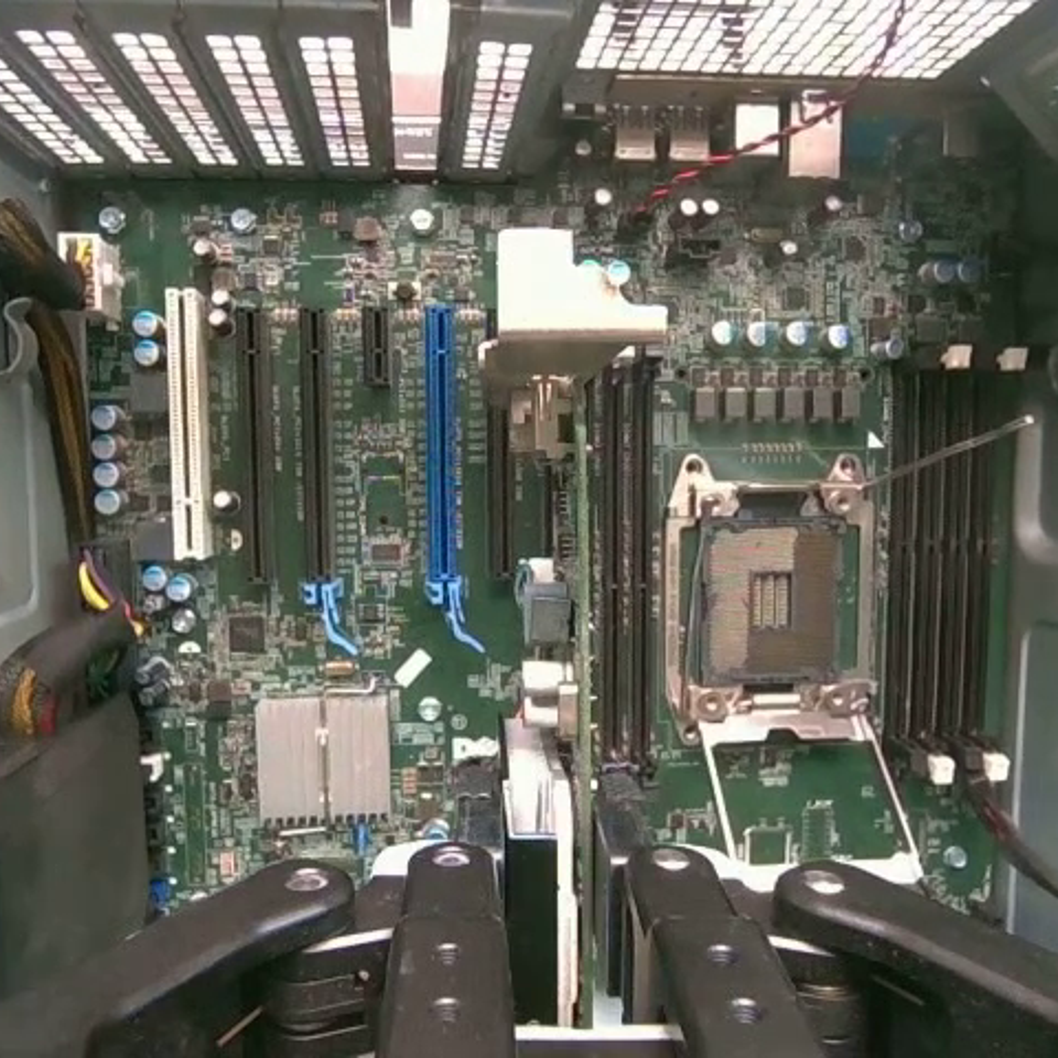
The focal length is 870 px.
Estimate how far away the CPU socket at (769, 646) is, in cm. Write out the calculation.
Physical size: about 8.7 cm
Opposite edges: (769, 483), (769, 735)
Apparent size = 735 - 483 = 252 px
Depth = focal length * physical size / apparent size = 870 * 8.7 / 252 = 30.0 cm
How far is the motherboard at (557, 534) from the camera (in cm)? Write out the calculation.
Physical size: about 27.2 cm
Opposite edges: (102, 534), (889, 534)
Apparent size = 889 - 102 = 787 px
Depth = focal length * physical size / apparent size = 870 * 27.2 / 787 = 30.1 cm
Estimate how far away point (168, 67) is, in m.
0.204
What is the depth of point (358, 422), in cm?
29.2
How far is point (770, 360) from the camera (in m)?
0.301
